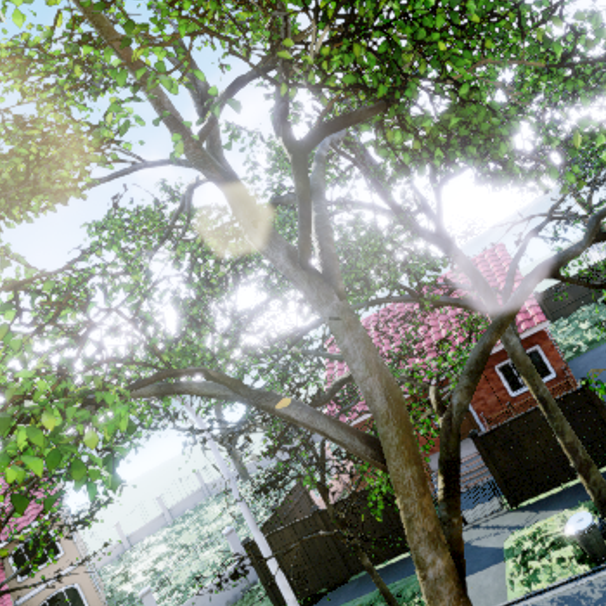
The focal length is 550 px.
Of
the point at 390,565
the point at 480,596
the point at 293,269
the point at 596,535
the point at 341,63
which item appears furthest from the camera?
the point at 390,565

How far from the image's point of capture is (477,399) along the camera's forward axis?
75.8ft

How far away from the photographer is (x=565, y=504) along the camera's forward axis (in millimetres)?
16200

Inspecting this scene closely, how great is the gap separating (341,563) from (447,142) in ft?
47.2

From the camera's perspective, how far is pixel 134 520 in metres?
64.5

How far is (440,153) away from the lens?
534cm

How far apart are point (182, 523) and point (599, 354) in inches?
1290

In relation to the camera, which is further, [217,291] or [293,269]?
[217,291]

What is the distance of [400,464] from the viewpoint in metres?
6.14

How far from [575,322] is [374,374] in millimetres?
32747

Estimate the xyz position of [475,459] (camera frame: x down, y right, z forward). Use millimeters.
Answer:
(5782, 6601, 21273)

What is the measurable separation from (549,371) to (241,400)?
18.1 m

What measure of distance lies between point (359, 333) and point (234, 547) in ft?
68.8

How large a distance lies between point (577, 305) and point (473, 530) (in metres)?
24.4

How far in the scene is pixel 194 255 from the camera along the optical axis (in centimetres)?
974

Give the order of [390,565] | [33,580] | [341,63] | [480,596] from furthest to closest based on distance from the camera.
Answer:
[33,580] > [390,565] > [480,596] > [341,63]

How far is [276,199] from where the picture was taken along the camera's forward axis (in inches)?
327

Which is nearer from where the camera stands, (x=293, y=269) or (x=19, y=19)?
(x=19, y=19)

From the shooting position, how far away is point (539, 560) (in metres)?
14.7

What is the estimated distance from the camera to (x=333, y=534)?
16186mm

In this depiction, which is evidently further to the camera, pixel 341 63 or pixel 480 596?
pixel 480 596

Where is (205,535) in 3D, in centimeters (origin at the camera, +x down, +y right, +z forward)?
(1405, -579, 3680)

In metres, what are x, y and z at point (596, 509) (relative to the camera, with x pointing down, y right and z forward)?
(5.50, 7.99, 15.11)
